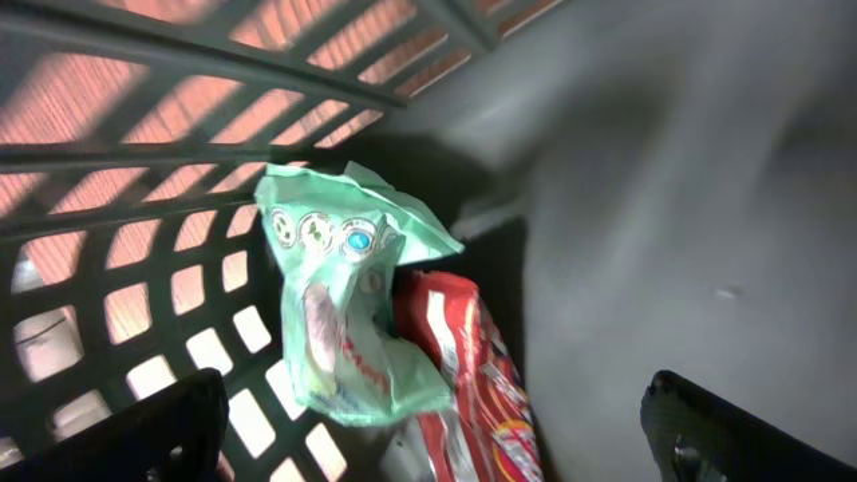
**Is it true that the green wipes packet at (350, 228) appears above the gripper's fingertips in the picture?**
Yes.

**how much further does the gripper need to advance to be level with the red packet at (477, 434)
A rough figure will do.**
6 cm.

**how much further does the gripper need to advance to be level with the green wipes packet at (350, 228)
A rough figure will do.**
5 cm.

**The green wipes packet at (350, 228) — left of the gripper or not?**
Yes.

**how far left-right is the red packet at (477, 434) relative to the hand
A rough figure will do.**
Right: 2 cm.

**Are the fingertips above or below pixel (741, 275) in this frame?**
Below.

